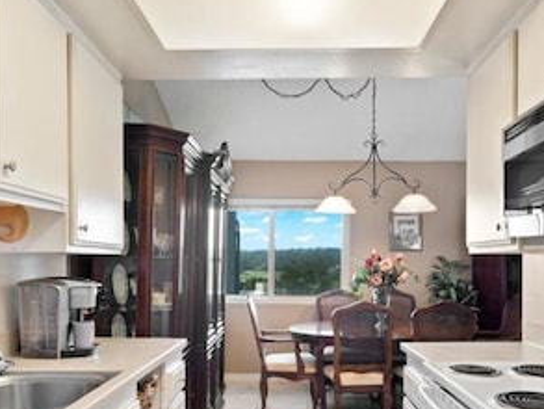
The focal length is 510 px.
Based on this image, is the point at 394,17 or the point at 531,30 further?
the point at 394,17

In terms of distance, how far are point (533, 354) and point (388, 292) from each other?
2099 millimetres

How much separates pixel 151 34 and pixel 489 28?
145cm

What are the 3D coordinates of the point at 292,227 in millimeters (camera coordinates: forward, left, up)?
(5745, -247, -289)

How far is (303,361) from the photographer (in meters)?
4.01

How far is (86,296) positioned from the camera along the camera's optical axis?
2.18 metres

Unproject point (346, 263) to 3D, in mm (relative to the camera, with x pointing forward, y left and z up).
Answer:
(5548, -838, -671)

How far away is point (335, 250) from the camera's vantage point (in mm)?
5669

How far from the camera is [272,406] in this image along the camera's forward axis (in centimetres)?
438

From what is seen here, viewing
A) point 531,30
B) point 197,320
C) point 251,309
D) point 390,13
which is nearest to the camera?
point 531,30

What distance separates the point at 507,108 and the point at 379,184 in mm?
3556

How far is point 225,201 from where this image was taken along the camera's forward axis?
15.1 feet

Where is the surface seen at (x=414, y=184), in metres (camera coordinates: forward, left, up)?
(5.58, -1.60, 0.19)

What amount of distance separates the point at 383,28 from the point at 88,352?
6.34 feet

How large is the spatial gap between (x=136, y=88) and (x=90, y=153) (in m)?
1.93

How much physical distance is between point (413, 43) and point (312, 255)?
3.50m

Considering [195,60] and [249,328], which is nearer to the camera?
[195,60]

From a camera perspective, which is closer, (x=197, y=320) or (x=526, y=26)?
(x=526, y=26)

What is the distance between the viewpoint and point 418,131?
523 centimetres

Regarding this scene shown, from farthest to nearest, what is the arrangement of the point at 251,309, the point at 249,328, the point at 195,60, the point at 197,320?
the point at 249,328 > the point at 251,309 > the point at 197,320 > the point at 195,60

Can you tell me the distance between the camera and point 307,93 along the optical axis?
4.79 meters

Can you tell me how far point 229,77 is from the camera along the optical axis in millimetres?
2966

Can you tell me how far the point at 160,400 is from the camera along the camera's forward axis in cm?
228
